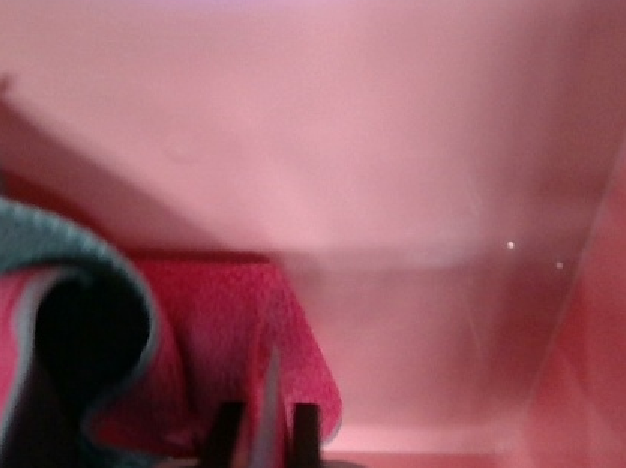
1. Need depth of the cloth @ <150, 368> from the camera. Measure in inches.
5.6 inches.
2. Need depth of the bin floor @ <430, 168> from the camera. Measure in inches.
5.8 inches.
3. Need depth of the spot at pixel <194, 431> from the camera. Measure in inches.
6.0 inches.
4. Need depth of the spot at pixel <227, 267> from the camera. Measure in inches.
6.5 inches.
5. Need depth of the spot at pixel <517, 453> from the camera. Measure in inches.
8.7 inches.
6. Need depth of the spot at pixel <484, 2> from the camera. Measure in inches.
4.7 inches.
